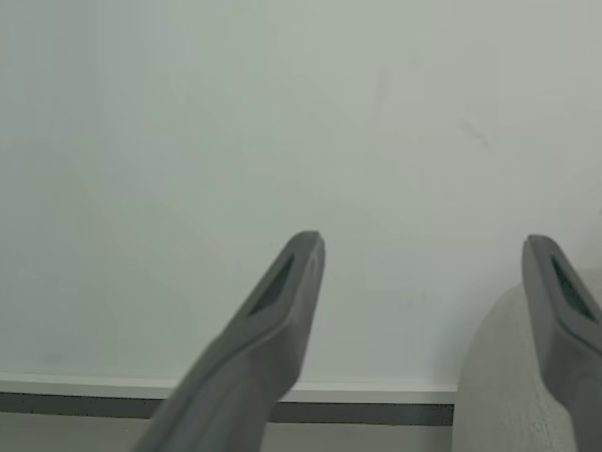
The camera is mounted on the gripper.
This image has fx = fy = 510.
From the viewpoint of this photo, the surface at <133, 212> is 0.66 m away.
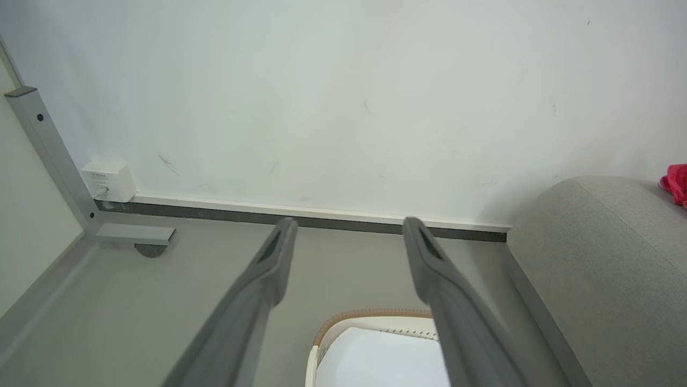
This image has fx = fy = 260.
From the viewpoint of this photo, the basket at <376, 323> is 0.44 m away.
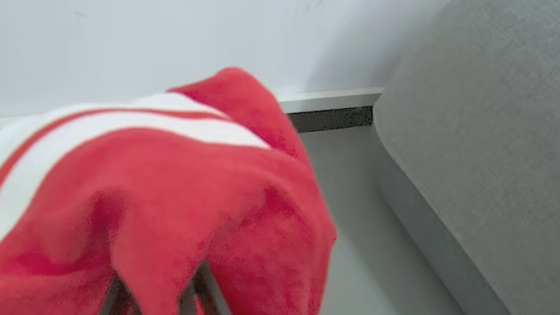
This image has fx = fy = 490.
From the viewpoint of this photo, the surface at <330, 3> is 0.64 m away.
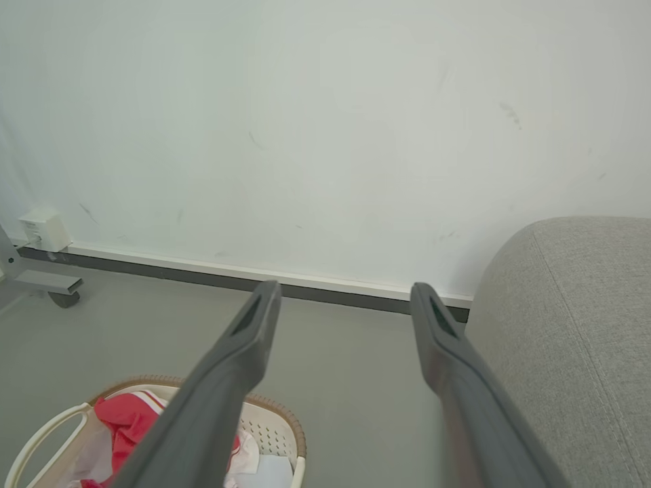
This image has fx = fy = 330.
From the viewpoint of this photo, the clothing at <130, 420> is 0.39 m away.
